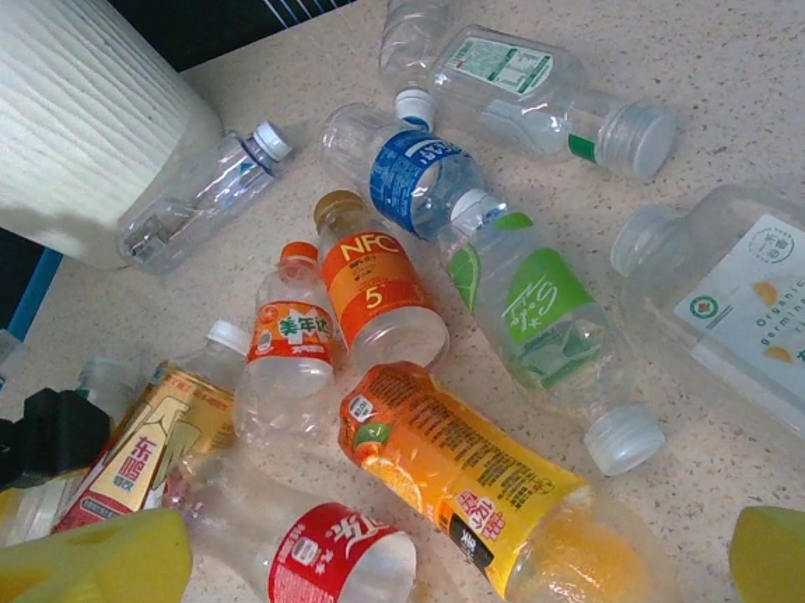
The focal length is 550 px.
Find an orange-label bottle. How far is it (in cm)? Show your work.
Pixel: (371, 279)
Opposite edges: (330, 300), (411, 264)
Size in the image = sqrt((411 - 330)^2 + (300 - 264)^2) = 89 px
True size ≈ 5.3 cm
Distance = focal length * true size / size in the image = 550 * 5.3 / 89 = 32.8 cm
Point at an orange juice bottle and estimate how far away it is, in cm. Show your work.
Pixel: (562, 550)
Opposite edges: (492, 584), (586, 482)
Size in the image = sqrt((586 - 492)^2 + (584 - 482)^2) = 139 px
True size ≈ 5.8 cm
Distance = focal length * true size / size in the image = 550 * 5.8 / 139 = 22.9 cm
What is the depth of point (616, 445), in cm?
23.7
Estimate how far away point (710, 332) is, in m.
0.23
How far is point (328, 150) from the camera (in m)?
0.39
